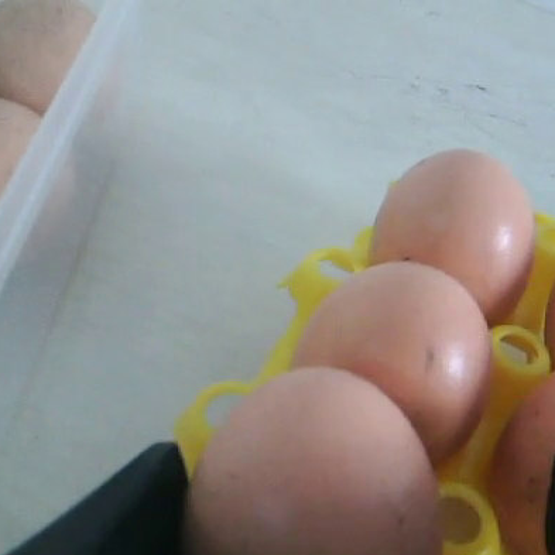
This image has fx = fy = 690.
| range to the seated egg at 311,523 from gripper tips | 3.0 cm |
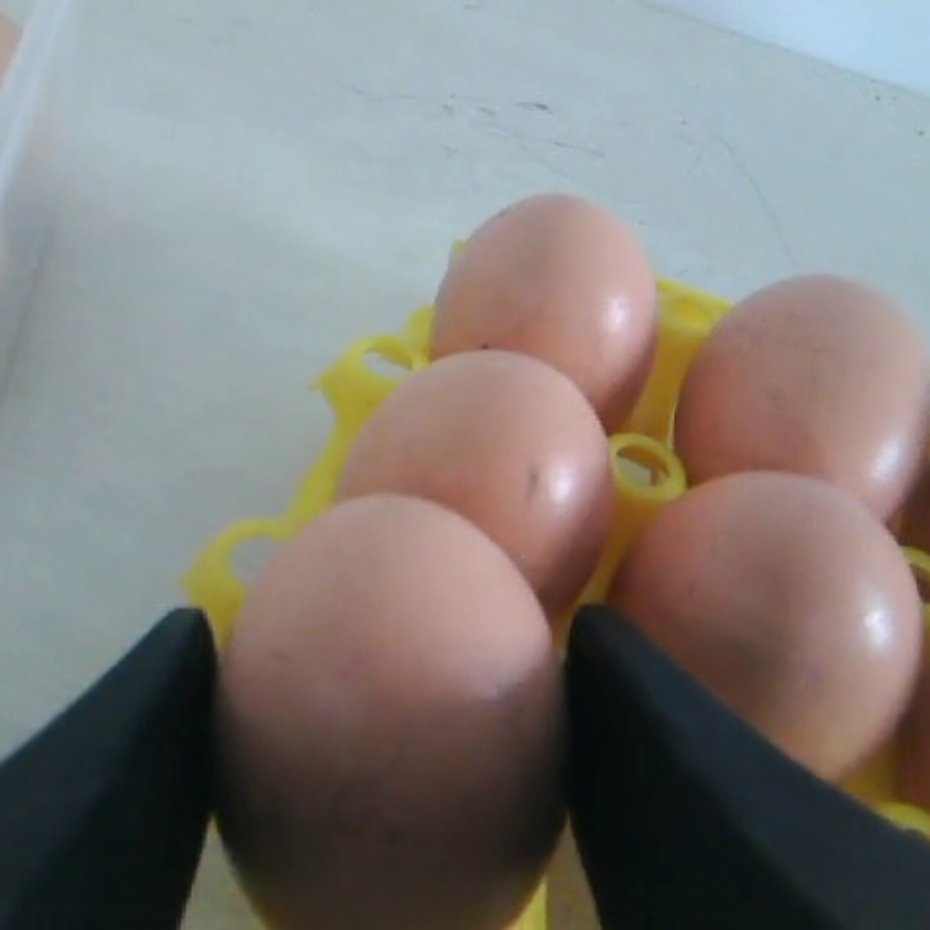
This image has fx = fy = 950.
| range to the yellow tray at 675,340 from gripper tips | 7.7 cm |
